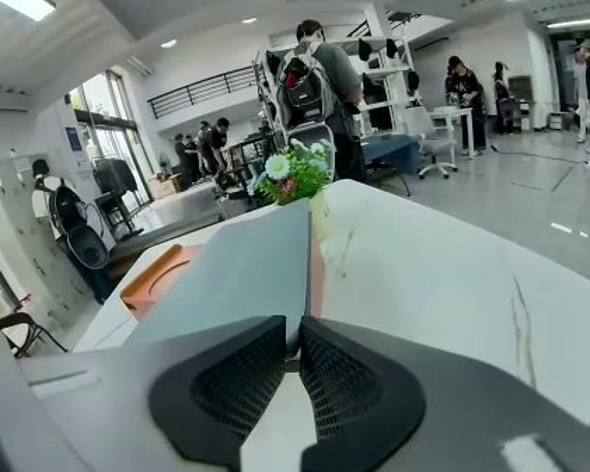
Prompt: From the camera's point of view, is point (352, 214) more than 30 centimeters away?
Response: yep

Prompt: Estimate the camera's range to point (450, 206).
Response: Maybe 165.9 centimeters.

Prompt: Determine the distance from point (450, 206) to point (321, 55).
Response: My estimate is 164.1 centimeters.

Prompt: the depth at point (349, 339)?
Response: 8.2 centimeters.

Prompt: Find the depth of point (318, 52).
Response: 95.5 centimeters, roughly.

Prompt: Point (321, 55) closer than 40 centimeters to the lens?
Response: nope

